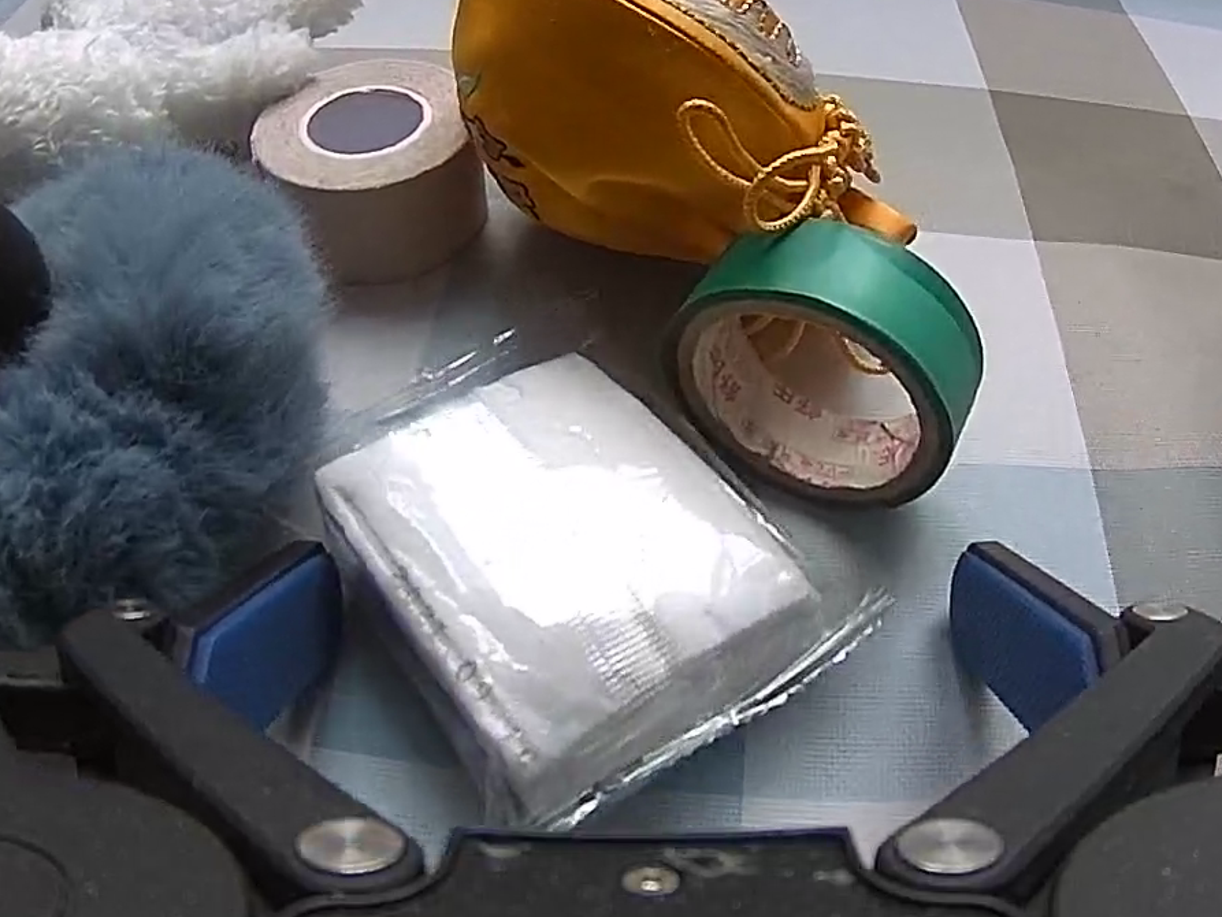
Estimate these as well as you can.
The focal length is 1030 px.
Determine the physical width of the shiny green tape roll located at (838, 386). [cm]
Roughly 4.4 centimetres.

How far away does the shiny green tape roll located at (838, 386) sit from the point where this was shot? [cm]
Roughly 17.6 centimetres.

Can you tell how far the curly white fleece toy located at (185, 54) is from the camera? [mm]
Roughly 196 millimetres.

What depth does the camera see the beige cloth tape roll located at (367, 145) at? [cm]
Roughly 19.5 centimetres.

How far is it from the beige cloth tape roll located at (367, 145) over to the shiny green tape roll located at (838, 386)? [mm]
Roughly 101 millimetres.

